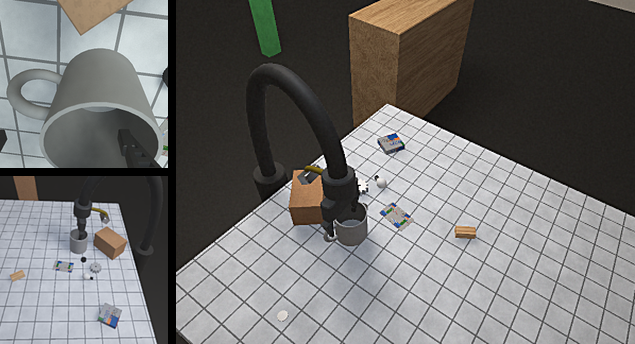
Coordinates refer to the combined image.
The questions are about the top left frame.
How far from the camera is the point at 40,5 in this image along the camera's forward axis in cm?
14.6

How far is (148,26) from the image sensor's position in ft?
0.48

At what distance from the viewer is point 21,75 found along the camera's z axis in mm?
135

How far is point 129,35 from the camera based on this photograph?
0.15 meters

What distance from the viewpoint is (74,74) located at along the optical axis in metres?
0.13

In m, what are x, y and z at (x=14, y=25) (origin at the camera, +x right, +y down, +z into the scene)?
(-0.066, -0.055, 0.157)

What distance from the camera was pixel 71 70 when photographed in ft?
0.46

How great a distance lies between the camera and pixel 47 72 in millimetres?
154

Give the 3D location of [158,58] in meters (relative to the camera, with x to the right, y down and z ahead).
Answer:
(0.075, -0.025, 0.163)

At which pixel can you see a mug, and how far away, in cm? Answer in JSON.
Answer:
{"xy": [93, 127], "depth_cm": 17.8}

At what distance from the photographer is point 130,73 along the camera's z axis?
13.3cm
